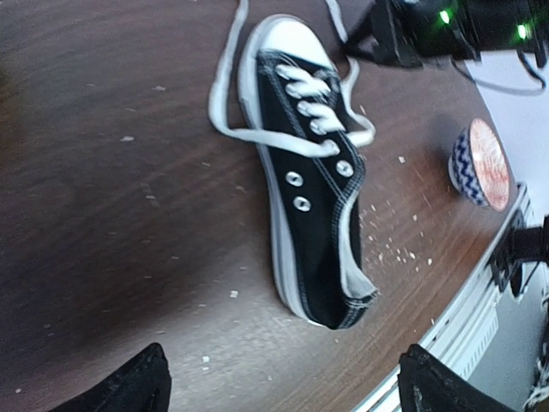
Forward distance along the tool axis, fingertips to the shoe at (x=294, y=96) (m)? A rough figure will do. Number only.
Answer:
0.15
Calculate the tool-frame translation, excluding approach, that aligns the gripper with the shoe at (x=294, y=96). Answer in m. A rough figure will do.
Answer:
right 0.01; up 0.08
